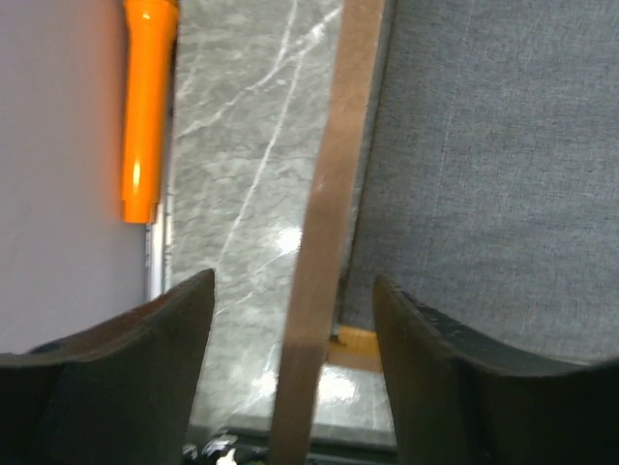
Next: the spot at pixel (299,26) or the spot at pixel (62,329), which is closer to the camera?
The spot at pixel (62,329)

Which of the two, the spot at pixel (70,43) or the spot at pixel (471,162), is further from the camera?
The spot at pixel (70,43)

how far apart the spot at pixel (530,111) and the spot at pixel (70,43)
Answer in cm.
35 centimetres

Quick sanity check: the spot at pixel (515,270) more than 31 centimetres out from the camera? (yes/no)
No

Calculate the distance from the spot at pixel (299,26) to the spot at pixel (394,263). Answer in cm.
24 centimetres

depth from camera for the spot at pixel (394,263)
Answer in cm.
26 centimetres

